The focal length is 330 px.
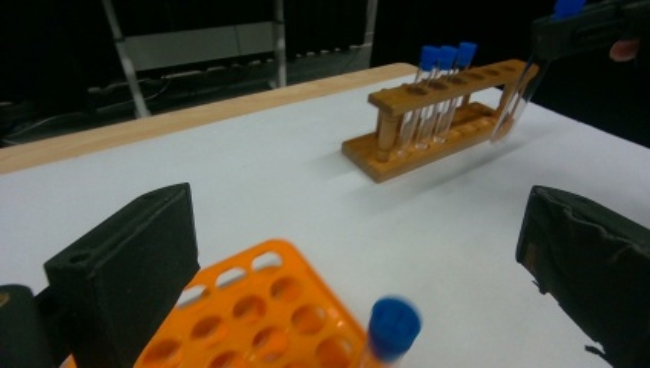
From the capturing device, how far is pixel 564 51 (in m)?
0.223

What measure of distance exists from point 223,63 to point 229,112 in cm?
186.6

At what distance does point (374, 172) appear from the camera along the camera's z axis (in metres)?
0.345

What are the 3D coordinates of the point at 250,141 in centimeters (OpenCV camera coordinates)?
(-8.9, -5.1, 39.8)

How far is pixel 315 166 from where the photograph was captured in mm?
365

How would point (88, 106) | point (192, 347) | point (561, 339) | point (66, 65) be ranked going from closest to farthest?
point (192, 347)
point (561, 339)
point (66, 65)
point (88, 106)

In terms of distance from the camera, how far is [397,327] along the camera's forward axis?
10.6 cm

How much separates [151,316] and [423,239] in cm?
25.1

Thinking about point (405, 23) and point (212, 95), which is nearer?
point (405, 23)

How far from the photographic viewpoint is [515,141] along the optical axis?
0.428 m

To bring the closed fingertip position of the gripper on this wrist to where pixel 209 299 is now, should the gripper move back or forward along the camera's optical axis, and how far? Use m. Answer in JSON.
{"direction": "forward", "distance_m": 0.069}

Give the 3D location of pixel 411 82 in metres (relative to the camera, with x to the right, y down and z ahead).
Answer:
(0.150, -0.178, 0.577)

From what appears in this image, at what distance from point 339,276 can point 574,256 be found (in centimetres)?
19.8

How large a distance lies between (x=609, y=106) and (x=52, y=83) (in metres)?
1.923

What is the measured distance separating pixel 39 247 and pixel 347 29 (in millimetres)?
2613

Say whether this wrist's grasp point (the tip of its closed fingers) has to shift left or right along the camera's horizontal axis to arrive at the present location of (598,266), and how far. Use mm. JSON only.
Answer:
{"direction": "right", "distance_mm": 44}

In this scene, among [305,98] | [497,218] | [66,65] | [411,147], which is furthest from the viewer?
[66,65]

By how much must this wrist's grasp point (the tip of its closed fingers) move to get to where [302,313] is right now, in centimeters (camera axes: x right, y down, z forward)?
(-2.2, 6.2, 6.6)

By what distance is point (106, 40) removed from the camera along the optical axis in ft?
5.690

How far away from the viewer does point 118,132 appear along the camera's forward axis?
439mm

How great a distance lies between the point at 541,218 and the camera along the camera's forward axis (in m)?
0.078

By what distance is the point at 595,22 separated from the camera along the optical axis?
0.210 meters

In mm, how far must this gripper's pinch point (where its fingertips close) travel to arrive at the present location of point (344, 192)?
220

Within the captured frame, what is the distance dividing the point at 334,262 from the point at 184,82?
207.5 centimetres

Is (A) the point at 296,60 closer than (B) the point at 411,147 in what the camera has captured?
No

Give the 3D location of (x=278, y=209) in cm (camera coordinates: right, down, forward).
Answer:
(-4.4, 2.3, 31.1)

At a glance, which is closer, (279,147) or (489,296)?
(489,296)
